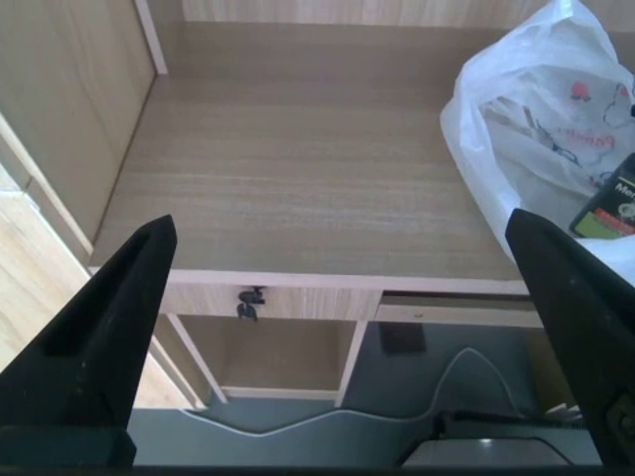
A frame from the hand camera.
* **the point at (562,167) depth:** 0.55 m
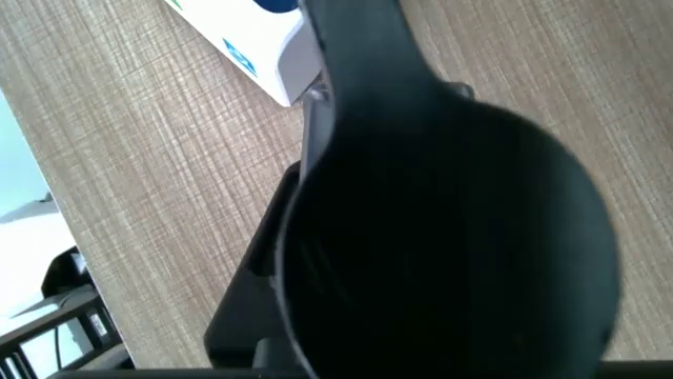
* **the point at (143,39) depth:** 0.16 m
